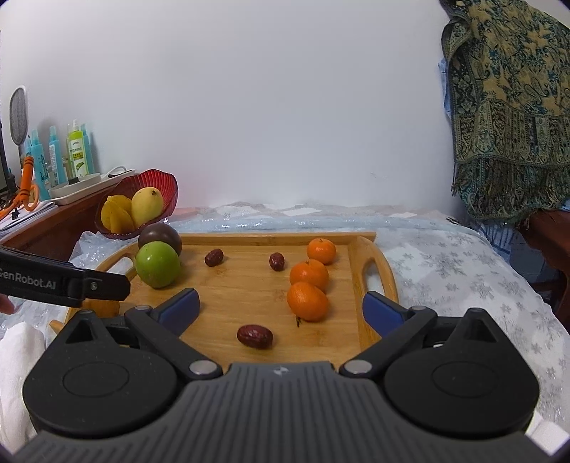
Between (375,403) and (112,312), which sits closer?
(375,403)

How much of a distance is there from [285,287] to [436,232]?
1.065 ft

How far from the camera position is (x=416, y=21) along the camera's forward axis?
47.1 centimetres

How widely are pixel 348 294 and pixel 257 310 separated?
0.332 feet

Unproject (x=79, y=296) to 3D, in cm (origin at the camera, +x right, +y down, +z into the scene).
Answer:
(-12.6, 4.3, 12.5)

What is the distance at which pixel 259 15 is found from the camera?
1.749 ft

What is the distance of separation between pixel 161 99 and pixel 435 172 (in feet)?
2.644

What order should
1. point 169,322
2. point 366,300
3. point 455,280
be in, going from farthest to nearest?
point 455,280 > point 366,300 > point 169,322

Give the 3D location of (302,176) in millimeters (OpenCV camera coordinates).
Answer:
(53, -135, 697)

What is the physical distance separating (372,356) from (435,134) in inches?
27.90

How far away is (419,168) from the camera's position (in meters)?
0.632

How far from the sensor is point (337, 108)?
0.613m

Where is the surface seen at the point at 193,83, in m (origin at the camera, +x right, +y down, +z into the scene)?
(-0.249, -0.400, 0.633)

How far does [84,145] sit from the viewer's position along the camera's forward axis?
0.631 metres

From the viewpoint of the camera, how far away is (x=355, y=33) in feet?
1.710

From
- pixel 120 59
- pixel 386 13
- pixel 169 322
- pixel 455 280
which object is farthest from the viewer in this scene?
pixel 120 59

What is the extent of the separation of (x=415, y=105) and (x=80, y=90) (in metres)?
1.116

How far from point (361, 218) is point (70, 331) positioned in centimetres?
50.9

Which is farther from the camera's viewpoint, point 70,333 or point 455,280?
point 455,280

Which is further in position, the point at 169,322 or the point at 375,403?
the point at 169,322

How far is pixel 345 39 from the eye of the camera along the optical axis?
0.533 meters

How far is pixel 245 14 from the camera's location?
21.02 inches

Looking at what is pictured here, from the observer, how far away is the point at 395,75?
550 mm
